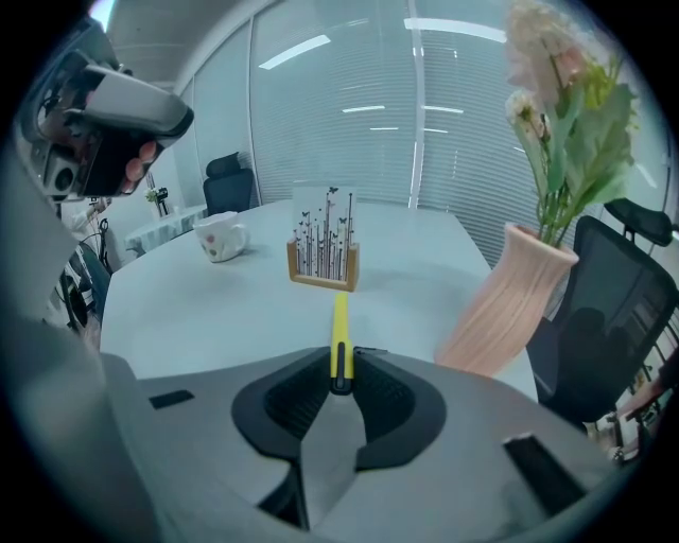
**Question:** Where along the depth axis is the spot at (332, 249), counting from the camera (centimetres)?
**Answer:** Depth: 22 cm.

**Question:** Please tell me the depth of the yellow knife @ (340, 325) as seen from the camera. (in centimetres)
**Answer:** The yellow knife @ (340, 325) sits about 13 cm away.

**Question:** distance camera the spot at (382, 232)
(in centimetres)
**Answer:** Its depth is about 42 cm.

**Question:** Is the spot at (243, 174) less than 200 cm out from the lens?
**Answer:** Yes.

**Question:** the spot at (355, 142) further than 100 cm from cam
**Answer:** No.

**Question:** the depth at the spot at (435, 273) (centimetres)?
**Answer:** Depth: 25 cm.

